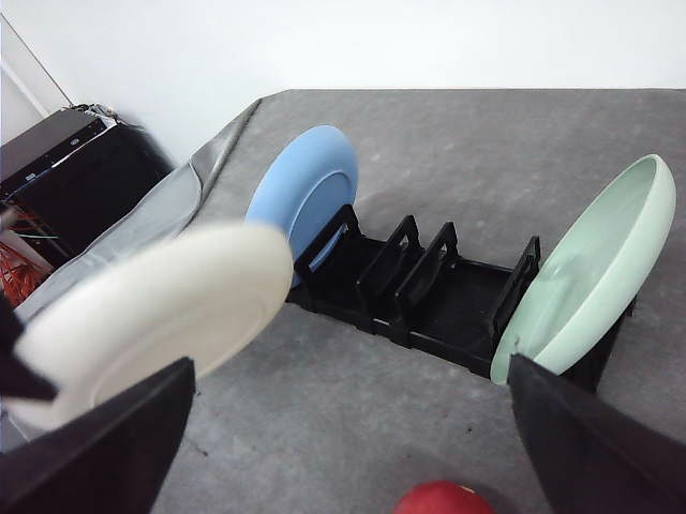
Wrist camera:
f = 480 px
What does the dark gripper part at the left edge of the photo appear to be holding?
a white plate
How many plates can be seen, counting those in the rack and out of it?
There are three plates.
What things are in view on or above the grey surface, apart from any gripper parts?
blue plate, white plate, pale green plate, black rack, red object
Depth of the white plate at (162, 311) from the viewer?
It's 298 millimeters away.
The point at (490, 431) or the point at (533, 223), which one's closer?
The point at (490, 431) is in front.
